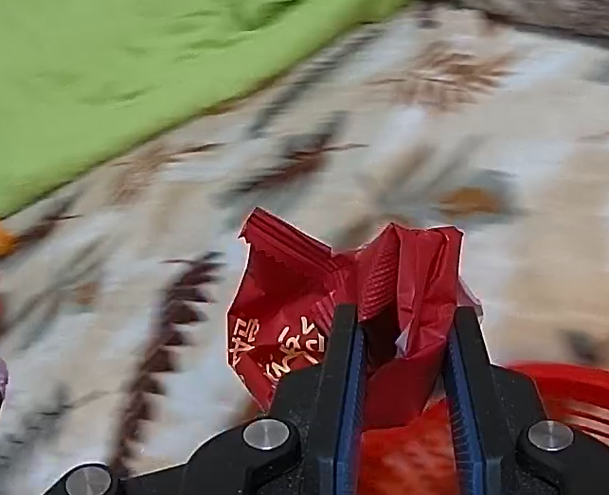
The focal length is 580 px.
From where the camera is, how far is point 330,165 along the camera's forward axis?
0.50m

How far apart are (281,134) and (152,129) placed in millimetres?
234

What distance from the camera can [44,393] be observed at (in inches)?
16.56

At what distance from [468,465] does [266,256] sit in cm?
8.2

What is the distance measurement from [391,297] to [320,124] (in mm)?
476

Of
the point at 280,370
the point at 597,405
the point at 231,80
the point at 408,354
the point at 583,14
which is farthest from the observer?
the point at 231,80

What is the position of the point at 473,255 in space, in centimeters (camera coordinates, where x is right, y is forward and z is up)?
(10.1, 34.1, -0.6)

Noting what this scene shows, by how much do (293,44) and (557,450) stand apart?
0.71 m

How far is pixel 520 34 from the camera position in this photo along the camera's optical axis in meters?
0.54

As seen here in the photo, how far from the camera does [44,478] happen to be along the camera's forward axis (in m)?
0.35

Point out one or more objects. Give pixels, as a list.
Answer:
- red wrapper (351,292)

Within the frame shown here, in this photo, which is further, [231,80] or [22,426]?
[231,80]

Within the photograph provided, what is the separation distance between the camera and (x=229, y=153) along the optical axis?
0.61 metres

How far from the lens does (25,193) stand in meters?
0.77

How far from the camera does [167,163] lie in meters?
0.61

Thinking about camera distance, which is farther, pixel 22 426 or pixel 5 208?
pixel 5 208

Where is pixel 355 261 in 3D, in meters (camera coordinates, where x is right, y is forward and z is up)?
(0.012, 0.137, -0.003)

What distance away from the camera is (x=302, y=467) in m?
0.08
